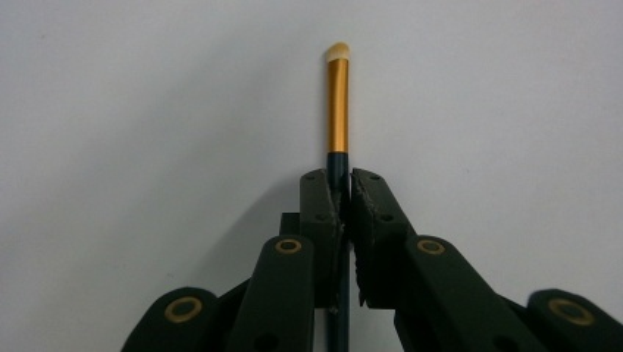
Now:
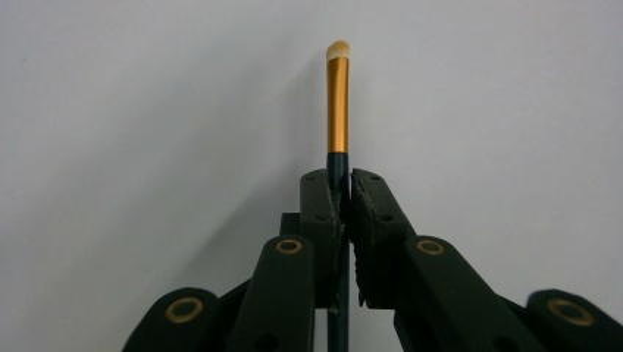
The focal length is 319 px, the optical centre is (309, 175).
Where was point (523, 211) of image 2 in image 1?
[599, 226]
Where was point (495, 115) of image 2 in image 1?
[568, 111]
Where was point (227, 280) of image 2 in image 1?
hidden
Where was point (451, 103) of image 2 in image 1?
[516, 96]
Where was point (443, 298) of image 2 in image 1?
on the gripper
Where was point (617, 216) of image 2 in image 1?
out of view
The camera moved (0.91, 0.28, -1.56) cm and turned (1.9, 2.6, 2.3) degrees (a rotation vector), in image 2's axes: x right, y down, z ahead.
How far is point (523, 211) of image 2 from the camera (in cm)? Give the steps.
Same point in image 1: (599, 226)
Lens distortion: small
Without the rotation = (599, 226) rotated by (-1.9, -2.6, -2.3) degrees = (577, 224)
Shift in x = 577 − 523 = 54 px
Pixels from centre = 577 − 309 = 268 px
Depth = (focal length × move right − pixels from centre × move ahead) / shift = (319 × 0.91 − 268 × (-1.56)) / 54 = (290.29 − (-418.08)) / 54 = 708.37 / 54 = 13.1 cm
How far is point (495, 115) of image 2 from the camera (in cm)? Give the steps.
Same point in image 1: (568, 111)
Lens distortion: small
Without the rotation = (568, 111) rotated by (-1.9, -2.6, -2.3) degrees = (541, 114)
Shift in x = 541 − 495 = 46 px
Pixels from centre = 541 − 309 = 232 px
Depth = (focal length × move right − pixels from centre × move ahead) / shift = (319 × 0.91 − 232 × (-1.56)) / 46 = (290.29 − (-361.92)) / 46 = 652.21 / 46 = 14.2 cm
